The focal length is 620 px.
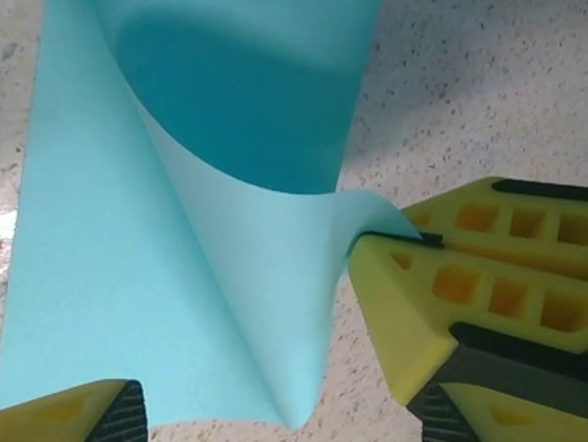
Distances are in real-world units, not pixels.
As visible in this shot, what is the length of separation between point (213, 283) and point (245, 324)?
1.5cm

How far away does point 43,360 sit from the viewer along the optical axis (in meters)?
0.146

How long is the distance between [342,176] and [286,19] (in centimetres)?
6.3

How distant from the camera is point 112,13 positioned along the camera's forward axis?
0.397ft

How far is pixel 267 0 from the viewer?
14.9 cm

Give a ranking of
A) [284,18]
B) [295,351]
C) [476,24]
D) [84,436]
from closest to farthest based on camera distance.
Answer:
[84,436], [284,18], [295,351], [476,24]

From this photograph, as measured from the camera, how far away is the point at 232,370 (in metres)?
0.204

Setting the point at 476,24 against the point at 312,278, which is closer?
the point at 312,278

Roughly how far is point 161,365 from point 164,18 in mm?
99

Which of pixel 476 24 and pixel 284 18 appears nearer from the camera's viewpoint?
pixel 284 18

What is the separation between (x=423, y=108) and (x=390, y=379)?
107 millimetres

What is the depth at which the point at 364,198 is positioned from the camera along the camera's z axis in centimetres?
14.9

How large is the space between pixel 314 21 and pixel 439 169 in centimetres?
10.8

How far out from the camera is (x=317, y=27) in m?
0.165

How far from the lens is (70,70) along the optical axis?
12.0cm

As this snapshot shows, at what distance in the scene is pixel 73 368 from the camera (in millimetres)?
155

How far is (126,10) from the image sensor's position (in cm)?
12.3

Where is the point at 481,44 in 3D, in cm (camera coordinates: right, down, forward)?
(7.2, -6.8, 23.4)

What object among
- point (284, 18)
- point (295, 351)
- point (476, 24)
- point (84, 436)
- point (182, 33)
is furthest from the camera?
point (476, 24)

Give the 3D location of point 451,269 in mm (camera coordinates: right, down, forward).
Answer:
(37, 11, 147)

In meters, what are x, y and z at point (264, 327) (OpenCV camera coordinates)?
(-0.008, 0.029, 0.172)

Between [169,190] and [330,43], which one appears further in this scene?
[330,43]

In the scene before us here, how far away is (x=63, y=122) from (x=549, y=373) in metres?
0.110
